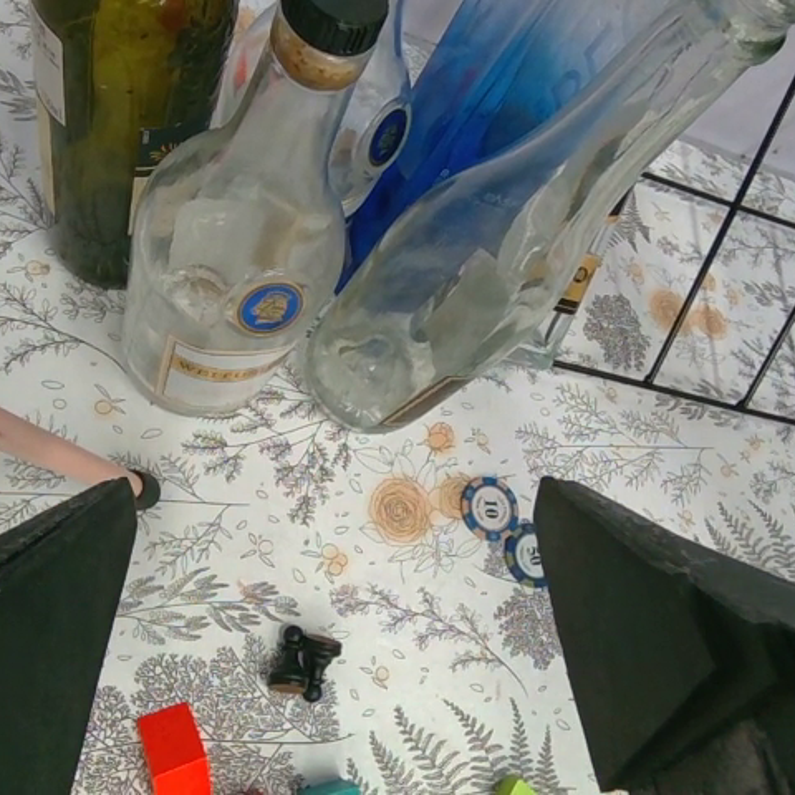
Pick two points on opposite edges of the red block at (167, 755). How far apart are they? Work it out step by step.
Actual span ≈ 2.5 cm
Edge pixels: (148, 761), (202, 747)
Apparent span = √((202 − 148)² + (761 − 747)²) = 56 px
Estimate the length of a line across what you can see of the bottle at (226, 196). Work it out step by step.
Actual span ≈ 7.6 cm
Edge pixels: (149, 183), (341, 217)
Apparent span = √((341 − 149)² + (217 − 183)²) = 195 px
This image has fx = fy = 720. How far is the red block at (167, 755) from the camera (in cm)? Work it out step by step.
Depth = focal length × actual span / apparent span = 720 × 2.5 / 56 = 32.1 cm
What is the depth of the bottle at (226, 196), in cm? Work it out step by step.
Depth = focal length × actual span / apparent span = 720 × 7.6 / 195 = 28.1 cm
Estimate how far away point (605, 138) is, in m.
0.23
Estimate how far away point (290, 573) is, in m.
0.39
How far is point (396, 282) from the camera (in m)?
0.32
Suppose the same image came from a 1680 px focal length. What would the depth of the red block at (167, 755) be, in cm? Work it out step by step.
Depth = focal length × actual span / apparent span = 1680 × 2.5 / 56 = 75.0 cm
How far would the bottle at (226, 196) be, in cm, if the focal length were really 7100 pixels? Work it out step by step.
Depth = focal length × actual span / apparent span = 7100 × 7.6 / 195 = 276.7 cm
